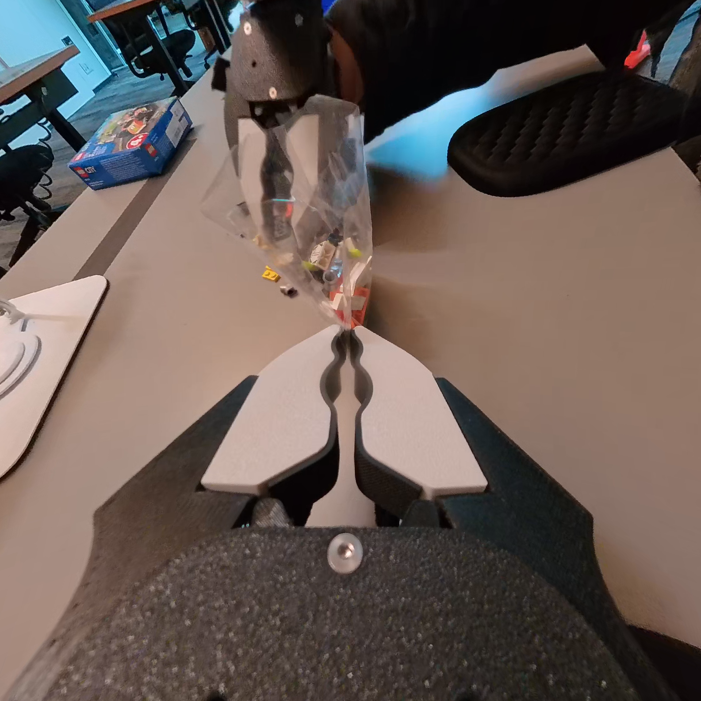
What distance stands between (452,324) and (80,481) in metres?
0.287

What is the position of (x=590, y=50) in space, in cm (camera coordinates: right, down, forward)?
(28.9, -36.1, 35.4)

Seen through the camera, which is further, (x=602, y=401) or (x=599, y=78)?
(x=599, y=78)

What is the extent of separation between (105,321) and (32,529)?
18.6cm

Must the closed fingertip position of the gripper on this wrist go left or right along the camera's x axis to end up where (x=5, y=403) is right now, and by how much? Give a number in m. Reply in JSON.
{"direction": "left", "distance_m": 0.308}

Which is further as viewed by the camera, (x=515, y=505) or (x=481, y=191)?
(x=481, y=191)

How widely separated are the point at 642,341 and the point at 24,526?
16.32 inches

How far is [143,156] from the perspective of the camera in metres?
0.438

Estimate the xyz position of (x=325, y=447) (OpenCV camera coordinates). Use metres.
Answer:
(-0.006, 0.024, 0.072)

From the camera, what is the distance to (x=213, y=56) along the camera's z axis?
11.504 ft

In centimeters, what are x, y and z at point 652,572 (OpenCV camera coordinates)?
(12.7, 9.3, 12.3)

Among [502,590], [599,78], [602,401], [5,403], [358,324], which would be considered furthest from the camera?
[599,78]

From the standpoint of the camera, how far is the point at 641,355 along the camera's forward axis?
169 millimetres

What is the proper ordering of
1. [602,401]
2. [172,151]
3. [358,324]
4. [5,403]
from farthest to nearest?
[172,151], [5,403], [602,401], [358,324]

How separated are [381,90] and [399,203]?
0.093m

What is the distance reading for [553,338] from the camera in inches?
7.33

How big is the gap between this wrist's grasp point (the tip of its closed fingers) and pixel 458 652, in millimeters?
116

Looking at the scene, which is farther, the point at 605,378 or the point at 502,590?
the point at 605,378

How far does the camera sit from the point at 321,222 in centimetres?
13.8

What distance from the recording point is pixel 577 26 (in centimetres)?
27.3

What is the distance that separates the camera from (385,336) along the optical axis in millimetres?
216

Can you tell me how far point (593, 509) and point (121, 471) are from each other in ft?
0.935

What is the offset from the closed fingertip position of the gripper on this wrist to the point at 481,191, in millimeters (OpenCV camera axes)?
(122, -137, 127)

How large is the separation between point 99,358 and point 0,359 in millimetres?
110

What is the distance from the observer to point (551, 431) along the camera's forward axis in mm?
160

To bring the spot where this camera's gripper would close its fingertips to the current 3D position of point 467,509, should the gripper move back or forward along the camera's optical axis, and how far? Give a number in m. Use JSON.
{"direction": "back", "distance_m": 0.084}

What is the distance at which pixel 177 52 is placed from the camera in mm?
2527
